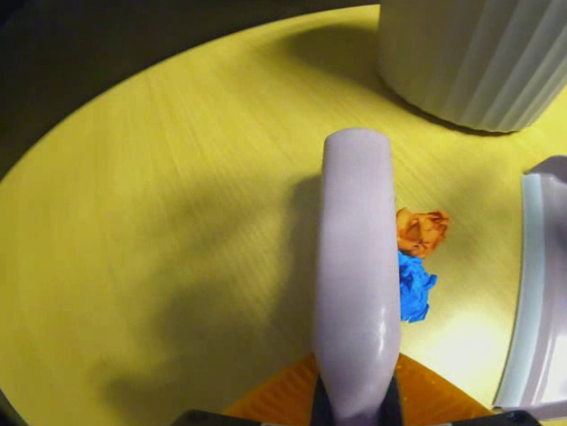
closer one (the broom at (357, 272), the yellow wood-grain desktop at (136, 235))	the broom
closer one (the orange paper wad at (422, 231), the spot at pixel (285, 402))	the spot at pixel (285, 402)
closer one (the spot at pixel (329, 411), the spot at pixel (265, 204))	the spot at pixel (329, 411)
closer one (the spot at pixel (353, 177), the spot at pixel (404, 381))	the spot at pixel (404, 381)
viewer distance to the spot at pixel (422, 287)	0.14 meters
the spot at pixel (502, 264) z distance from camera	0.15 meters
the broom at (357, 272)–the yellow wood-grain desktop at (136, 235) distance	0.17 meters
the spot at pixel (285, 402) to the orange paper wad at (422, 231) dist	0.12 meters
